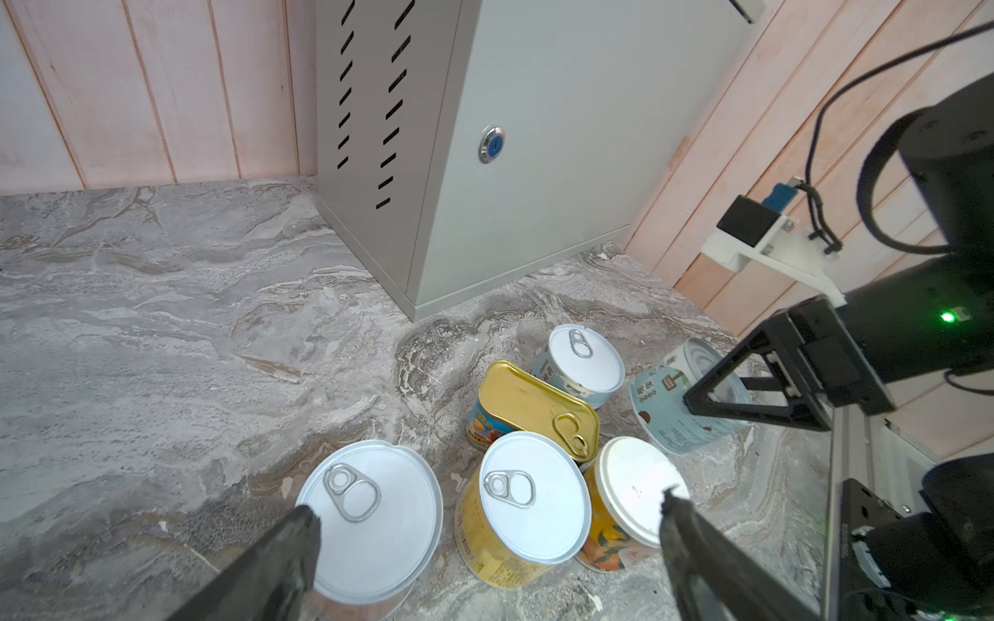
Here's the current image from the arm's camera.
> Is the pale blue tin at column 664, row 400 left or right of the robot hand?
right
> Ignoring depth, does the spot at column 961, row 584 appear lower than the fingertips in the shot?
yes
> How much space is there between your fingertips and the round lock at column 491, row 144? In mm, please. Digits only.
255
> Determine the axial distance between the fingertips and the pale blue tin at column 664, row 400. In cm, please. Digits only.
17.1
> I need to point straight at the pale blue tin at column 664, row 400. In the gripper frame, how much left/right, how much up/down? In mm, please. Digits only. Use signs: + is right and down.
153, 100
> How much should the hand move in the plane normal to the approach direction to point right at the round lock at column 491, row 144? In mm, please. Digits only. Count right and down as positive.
7, -81
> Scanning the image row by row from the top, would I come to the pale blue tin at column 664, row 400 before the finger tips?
yes
